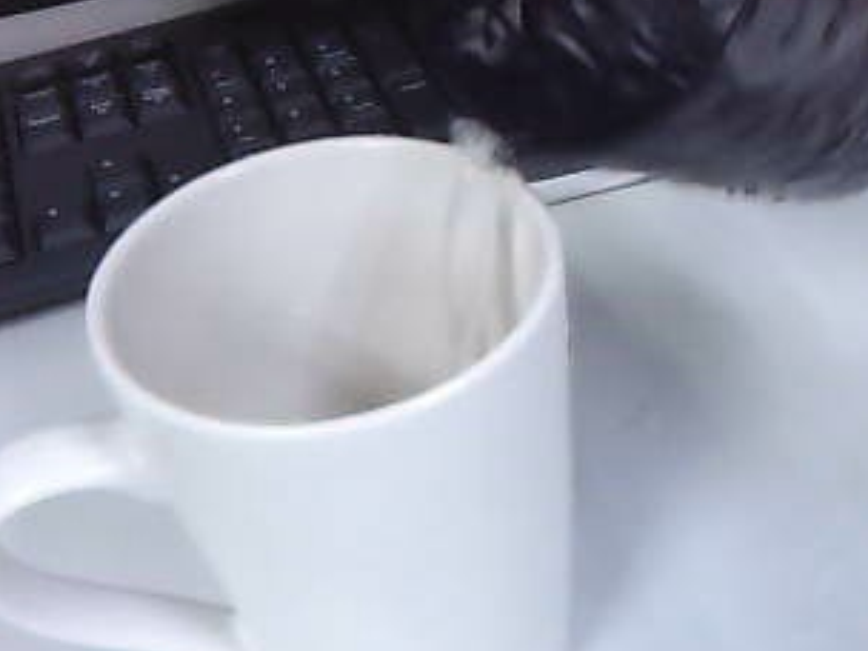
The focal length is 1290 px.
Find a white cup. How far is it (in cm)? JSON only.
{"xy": [329, 329], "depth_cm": 28.1}
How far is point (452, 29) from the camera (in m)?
0.238
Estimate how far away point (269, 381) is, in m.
0.277
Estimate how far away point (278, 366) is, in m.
0.277
